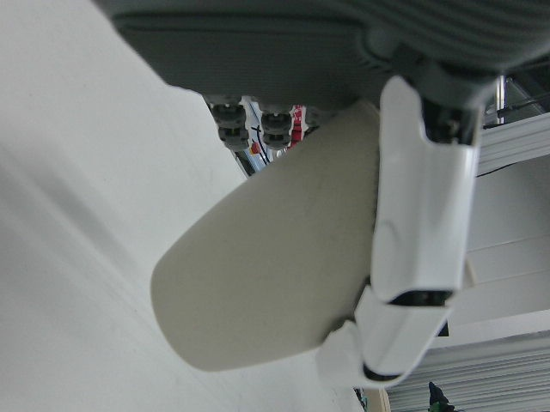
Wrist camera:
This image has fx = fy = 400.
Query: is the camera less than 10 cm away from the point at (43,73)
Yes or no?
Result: no
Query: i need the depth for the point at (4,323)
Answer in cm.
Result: approx. 23.7 cm
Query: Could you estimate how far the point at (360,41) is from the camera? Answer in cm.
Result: approx. 7.9 cm
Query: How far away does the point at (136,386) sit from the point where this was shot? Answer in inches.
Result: approx. 12.9 in
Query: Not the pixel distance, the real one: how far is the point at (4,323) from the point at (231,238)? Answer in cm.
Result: approx. 19.7 cm
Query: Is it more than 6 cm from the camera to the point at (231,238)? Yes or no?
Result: yes
